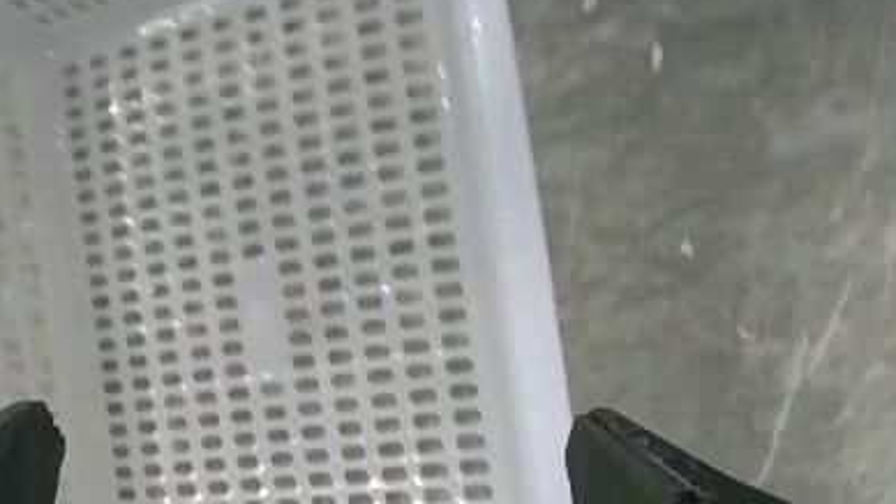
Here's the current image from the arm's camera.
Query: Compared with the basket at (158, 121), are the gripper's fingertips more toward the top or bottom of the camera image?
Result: Bottom
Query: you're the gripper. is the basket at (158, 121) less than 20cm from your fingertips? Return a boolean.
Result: False
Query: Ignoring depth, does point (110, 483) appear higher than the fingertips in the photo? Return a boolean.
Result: False
